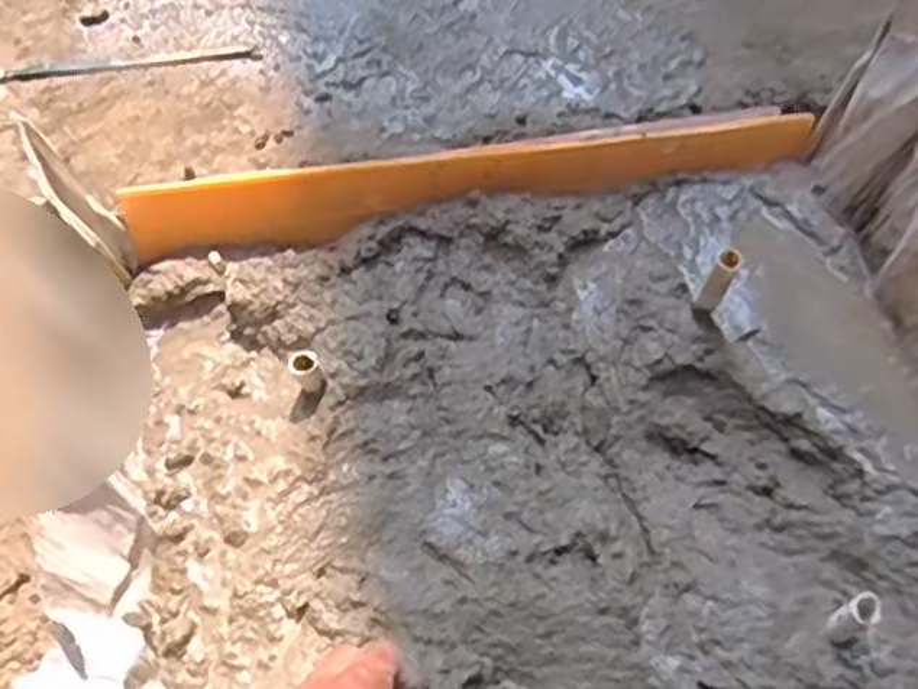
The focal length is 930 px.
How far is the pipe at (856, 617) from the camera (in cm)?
53.9
